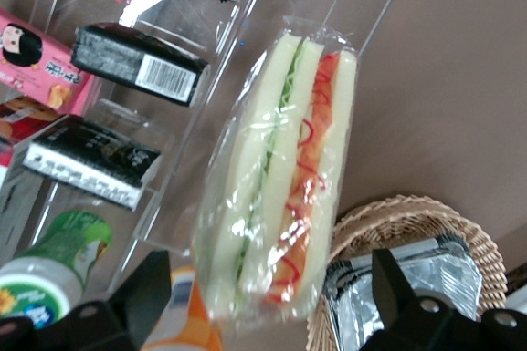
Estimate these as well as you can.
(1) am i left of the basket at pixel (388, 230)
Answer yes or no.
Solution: Yes
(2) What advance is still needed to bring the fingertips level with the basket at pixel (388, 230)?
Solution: 10.2 in
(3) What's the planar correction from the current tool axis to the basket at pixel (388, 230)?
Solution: Right by 4.7 in, down by 3.9 in
